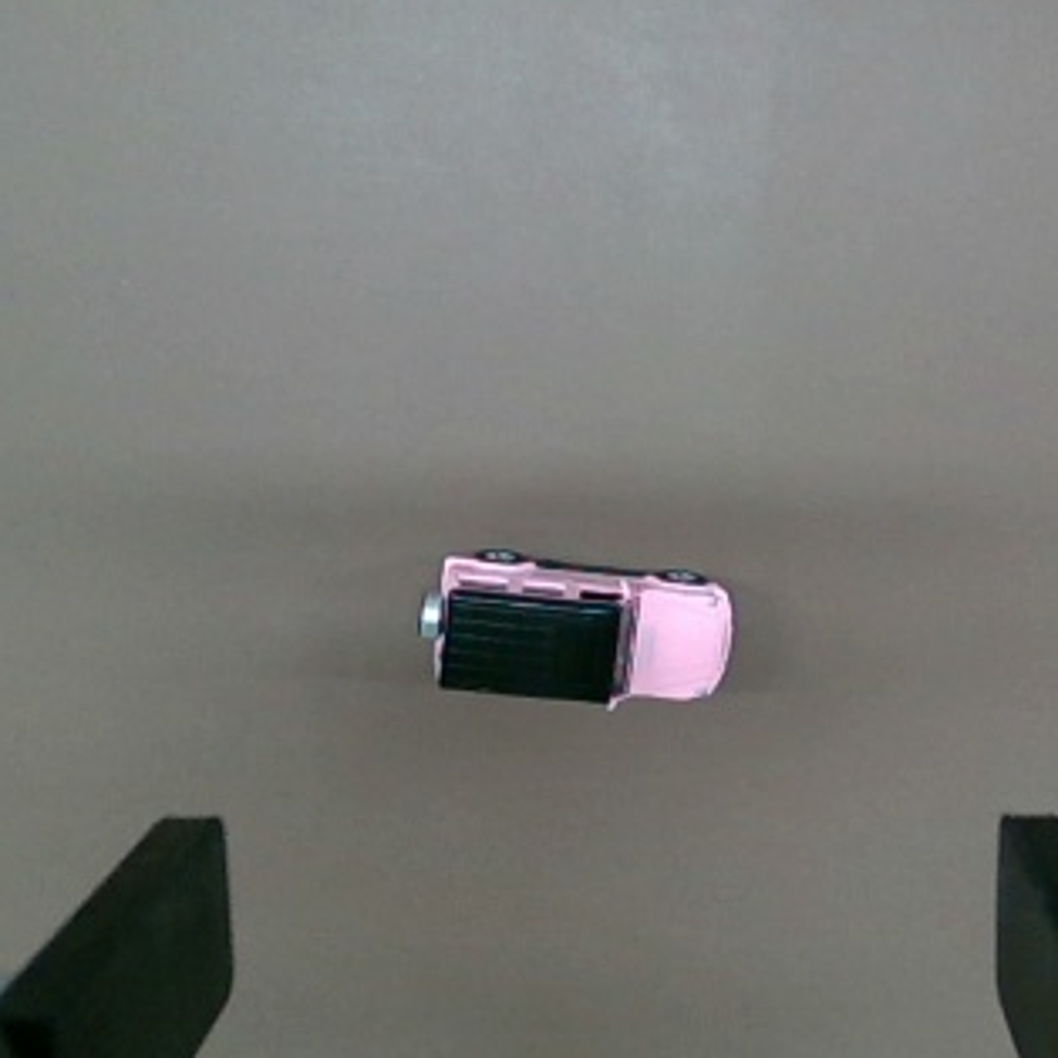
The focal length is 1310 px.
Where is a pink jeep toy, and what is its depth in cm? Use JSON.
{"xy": [534, 628], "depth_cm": 53.1}
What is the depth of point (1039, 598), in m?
0.604
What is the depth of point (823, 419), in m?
0.590
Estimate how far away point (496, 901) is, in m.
0.593
